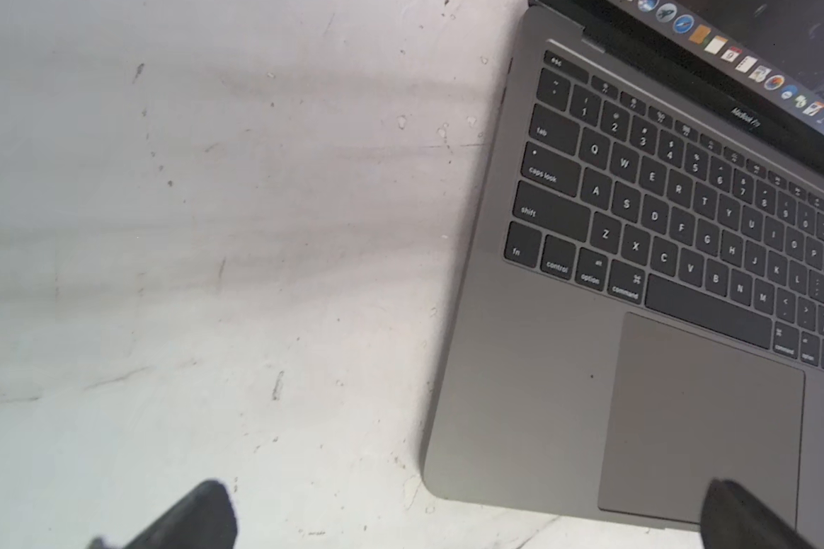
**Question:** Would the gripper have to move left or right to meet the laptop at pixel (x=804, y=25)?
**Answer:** Right.

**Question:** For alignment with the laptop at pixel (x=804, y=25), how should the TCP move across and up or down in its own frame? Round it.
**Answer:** 16 cm right, 7 cm up.

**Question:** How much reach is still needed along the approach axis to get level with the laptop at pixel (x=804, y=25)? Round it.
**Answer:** 19 cm.

